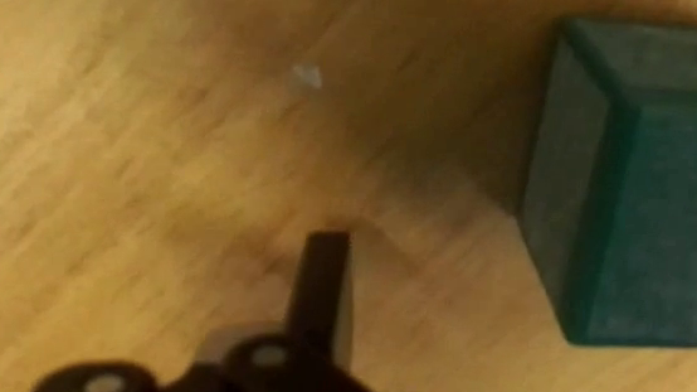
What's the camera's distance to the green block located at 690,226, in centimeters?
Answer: Roughly 12.6 cm from the viewpoint.
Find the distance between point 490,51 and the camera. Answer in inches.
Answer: It's roughly 5.9 in from the lens.
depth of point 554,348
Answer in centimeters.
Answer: Looks like 18.3 cm.
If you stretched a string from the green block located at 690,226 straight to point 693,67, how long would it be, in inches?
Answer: Best guess: 0.9 in.
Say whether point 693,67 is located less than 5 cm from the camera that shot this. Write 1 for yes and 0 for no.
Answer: 0
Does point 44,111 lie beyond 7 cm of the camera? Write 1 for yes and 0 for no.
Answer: 1
